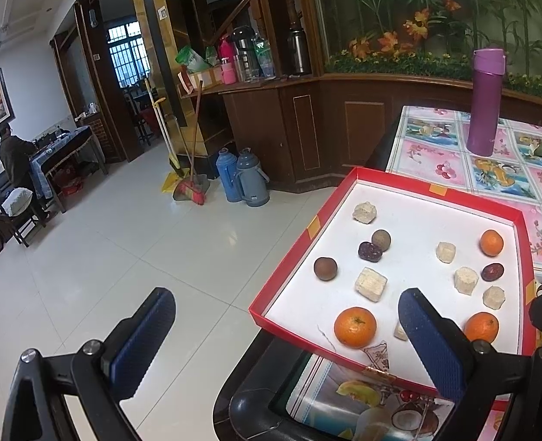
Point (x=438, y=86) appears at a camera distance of 100.3 cm.
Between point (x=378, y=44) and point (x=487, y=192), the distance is 117.6 cm.
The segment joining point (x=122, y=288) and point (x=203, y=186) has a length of 100.4 cm.
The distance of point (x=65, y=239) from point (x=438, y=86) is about 312.8 cm.
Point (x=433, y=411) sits 14.2 cm from the camera.
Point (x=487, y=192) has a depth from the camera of 32.0 cm.
